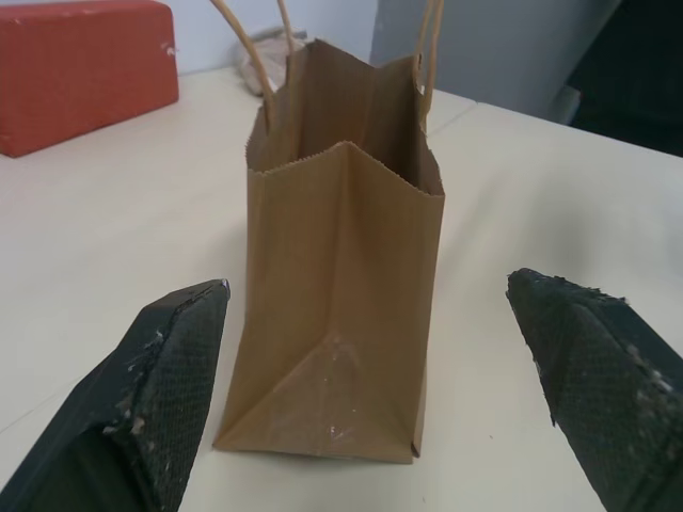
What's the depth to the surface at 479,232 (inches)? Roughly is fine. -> 16 inches
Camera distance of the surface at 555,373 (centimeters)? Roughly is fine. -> 8 centimeters
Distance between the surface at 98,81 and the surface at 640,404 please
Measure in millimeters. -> 572 millimeters
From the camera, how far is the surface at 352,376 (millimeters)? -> 238 millimeters
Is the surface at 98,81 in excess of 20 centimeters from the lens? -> Yep
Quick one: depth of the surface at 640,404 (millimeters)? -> 60 millimeters
